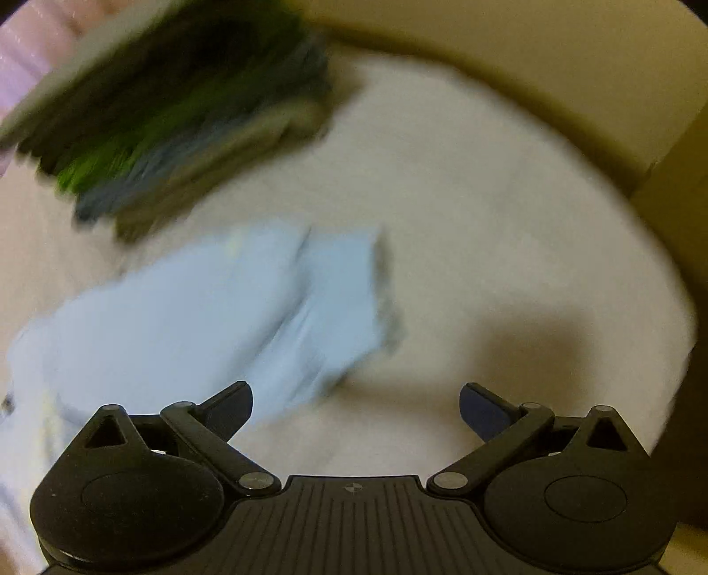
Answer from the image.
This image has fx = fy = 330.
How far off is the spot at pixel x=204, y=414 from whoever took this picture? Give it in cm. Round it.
9 cm or so.
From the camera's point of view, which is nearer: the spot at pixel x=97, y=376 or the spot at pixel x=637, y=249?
The spot at pixel x=637, y=249, by the look of it.
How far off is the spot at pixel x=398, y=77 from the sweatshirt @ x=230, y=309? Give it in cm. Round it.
~32 cm
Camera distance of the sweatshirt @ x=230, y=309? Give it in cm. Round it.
Looks like 28 cm.
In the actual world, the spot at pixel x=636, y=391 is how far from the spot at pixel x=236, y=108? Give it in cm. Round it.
About 45 cm.
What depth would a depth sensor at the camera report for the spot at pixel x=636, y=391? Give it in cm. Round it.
Around 21 cm.
